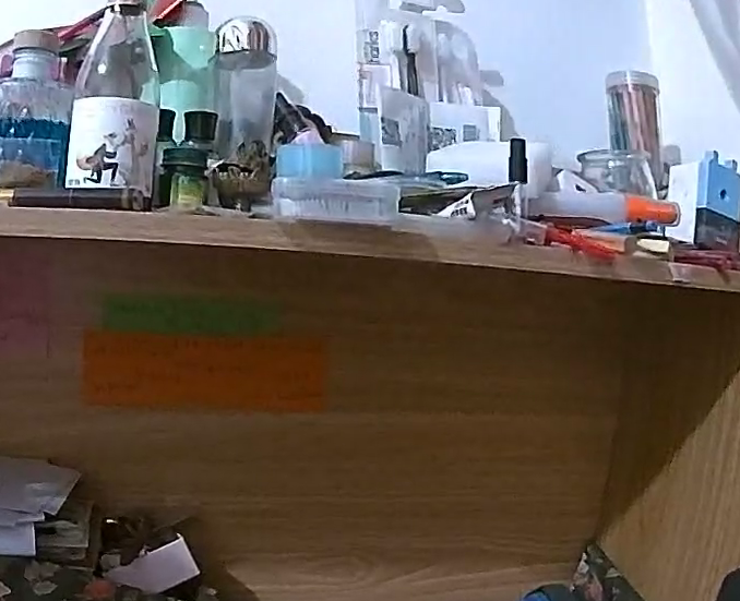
What distance is pixel x=11, y=112 from the camera at? I need it in mm. Answer: 329 mm
dist pixel x=473, y=465 to pixel x=182, y=471? I need it in mm. Answer: 272 mm
How long would a straight line from pixel x=692, y=68 to pixel x=524, y=160 be? I need it in mm. Answer: 382 mm
What is the true 3D distance from pixel x=11, y=112 to pixel x=136, y=459? I need it in mm. Answer: 315 mm
Who is nearer to the camera, pixel x=182, y=471 or pixel x=692, y=68? Answer: pixel x=182, y=471
Tell me if pixel x=625, y=103 is beyond 200 mm from the camera. Answer: yes
Work out how far pixel x=524, y=160 is from the camera's viewpoint. I need it in mm. Answer: 390 mm
What's the depth of pixel x=136, y=459 in this frame? I need it in mm. Answer: 526 mm
